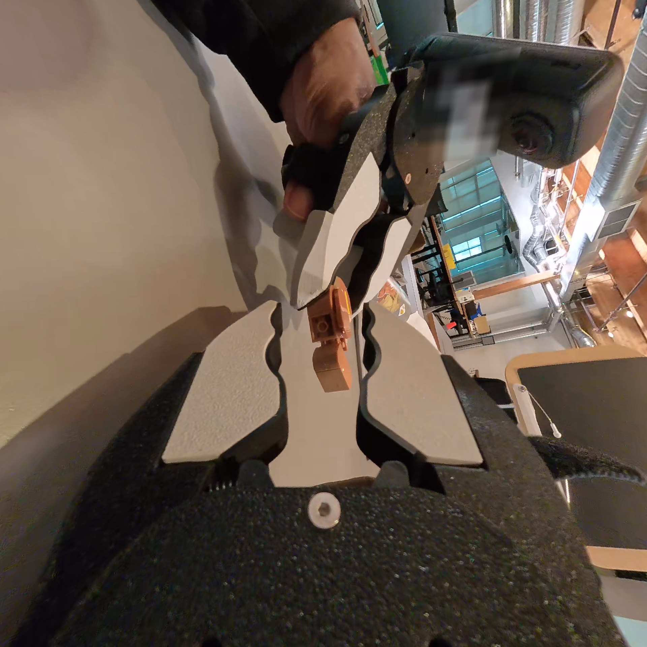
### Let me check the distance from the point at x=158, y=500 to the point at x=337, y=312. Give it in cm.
11.5 cm

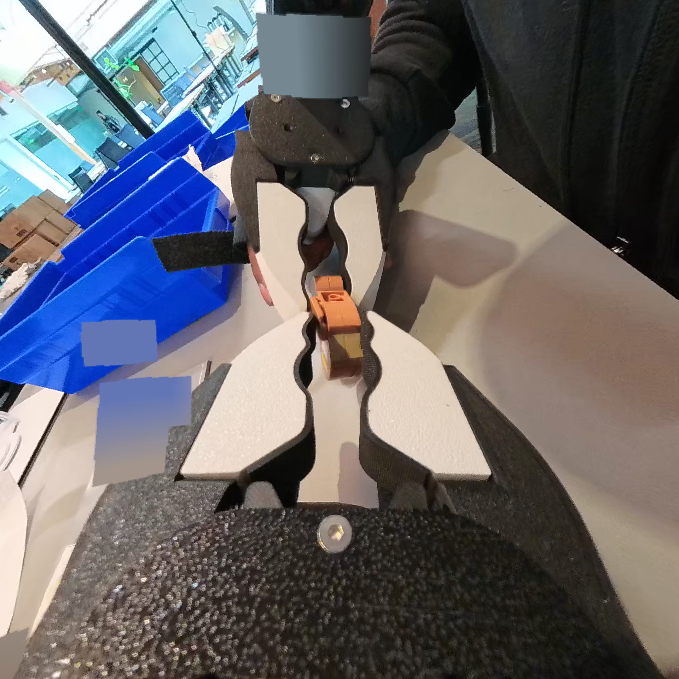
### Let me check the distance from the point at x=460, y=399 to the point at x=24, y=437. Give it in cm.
54.8 cm

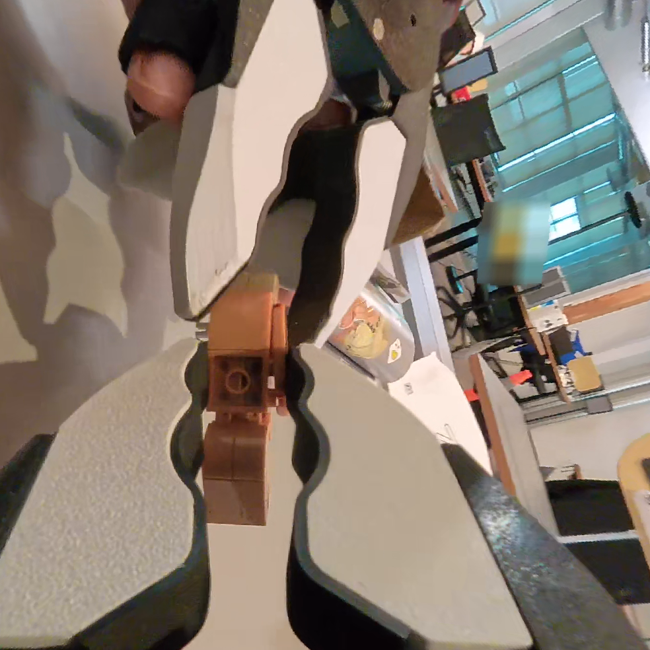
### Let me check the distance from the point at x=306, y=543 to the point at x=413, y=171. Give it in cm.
16.6 cm

